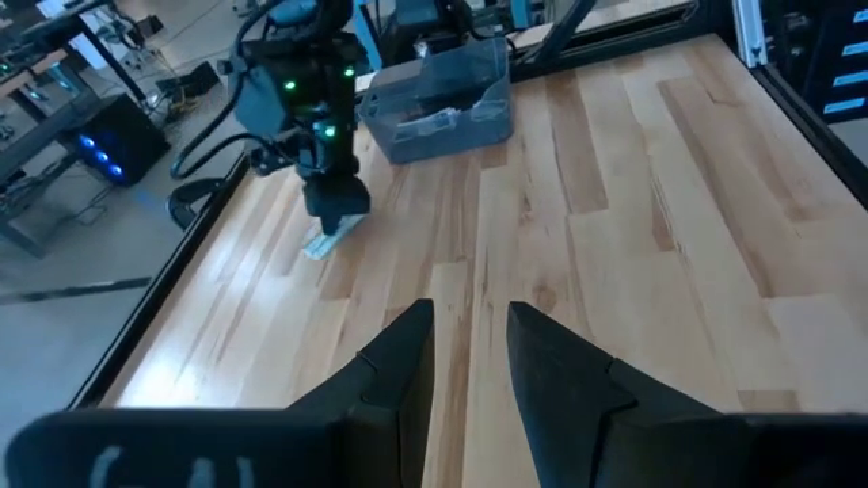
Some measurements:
Could you work out how far sideways the hand has to go to line up with the strips at <323, 244> in inches?
left 5.7
What advance is still needed to bring the fingertips level with the strips at <323, 244> in inches? Number only.
15.5
